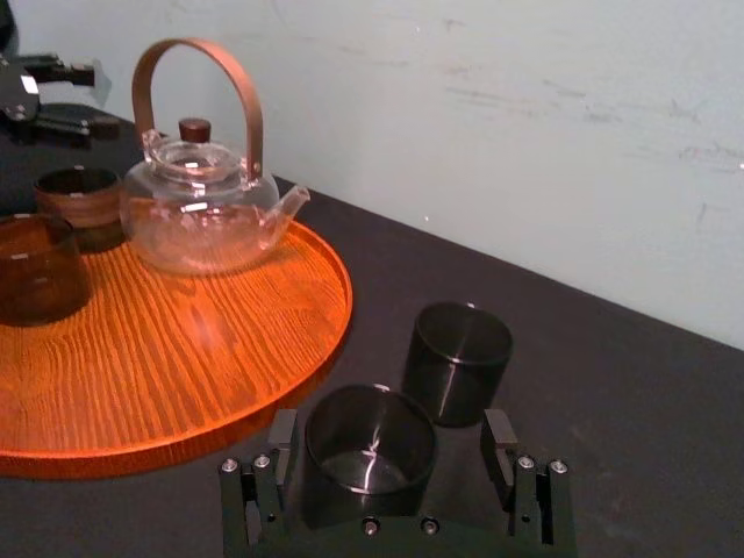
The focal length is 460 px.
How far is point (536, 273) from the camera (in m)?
0.50
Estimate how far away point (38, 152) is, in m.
0.61
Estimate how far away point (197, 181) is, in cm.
38.2
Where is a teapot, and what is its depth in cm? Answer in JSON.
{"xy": [202, 209], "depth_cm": 38.0}
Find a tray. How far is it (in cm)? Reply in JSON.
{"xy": [171, 366], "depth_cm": 31.9}
